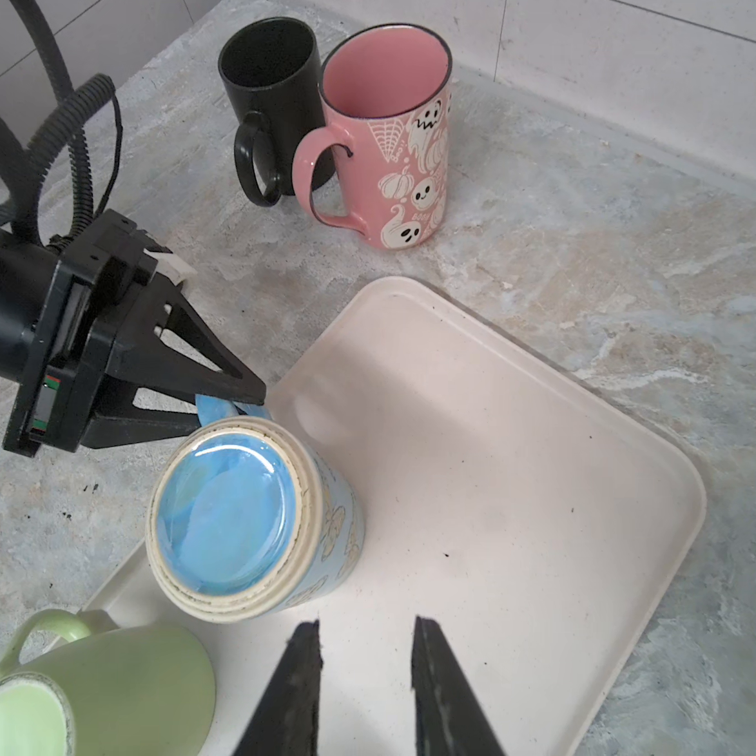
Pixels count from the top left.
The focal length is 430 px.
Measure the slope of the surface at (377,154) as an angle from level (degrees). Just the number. 88
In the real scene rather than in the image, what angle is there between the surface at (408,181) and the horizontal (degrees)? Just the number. 88
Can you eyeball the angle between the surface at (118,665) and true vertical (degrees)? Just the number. 7
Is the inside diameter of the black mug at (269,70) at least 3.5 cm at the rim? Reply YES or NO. YES
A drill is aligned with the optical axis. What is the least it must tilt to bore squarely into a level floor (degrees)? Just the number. 26
